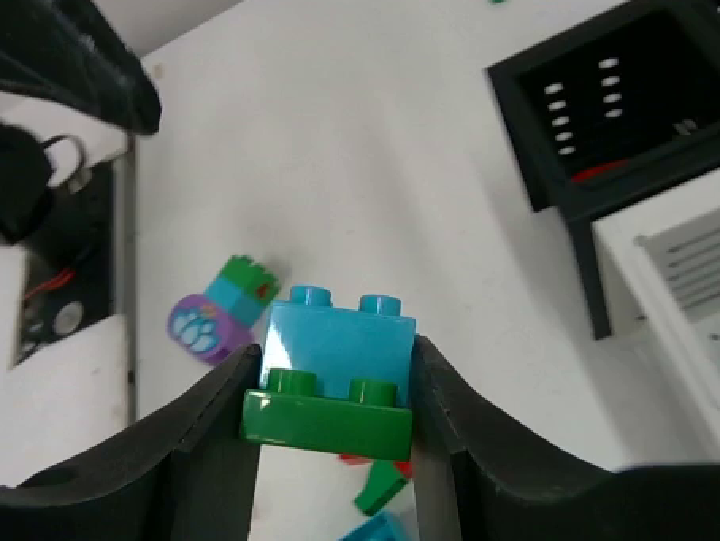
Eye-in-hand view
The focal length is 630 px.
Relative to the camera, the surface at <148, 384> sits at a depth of 19.1 inches.
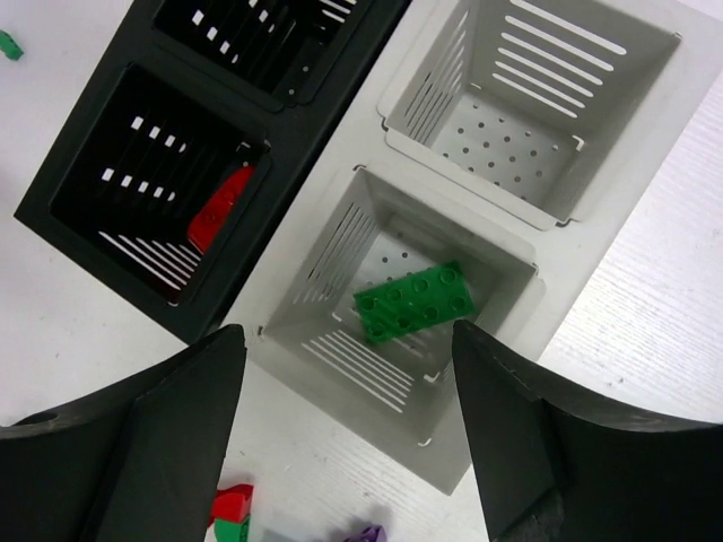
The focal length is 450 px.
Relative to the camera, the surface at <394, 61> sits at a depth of 6.6 inches.
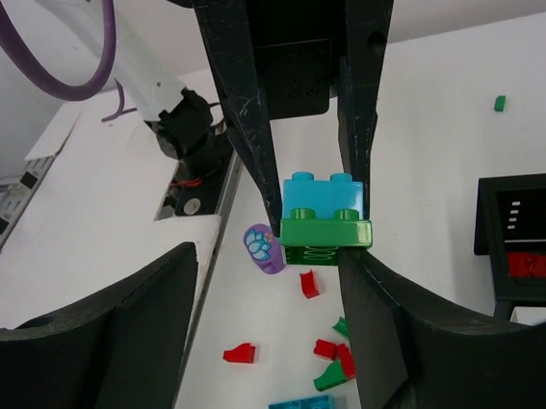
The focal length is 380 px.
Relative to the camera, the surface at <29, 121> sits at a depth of 47.1 inches.
